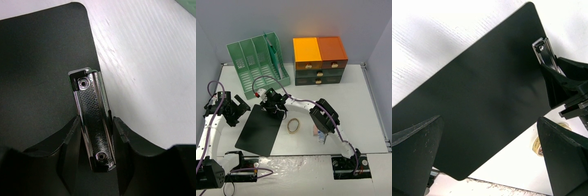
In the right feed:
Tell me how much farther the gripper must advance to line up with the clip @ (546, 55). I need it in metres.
0.155 m
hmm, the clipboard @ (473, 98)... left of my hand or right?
left
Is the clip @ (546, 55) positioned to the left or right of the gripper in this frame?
right
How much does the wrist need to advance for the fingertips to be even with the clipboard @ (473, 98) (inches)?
3.6 in
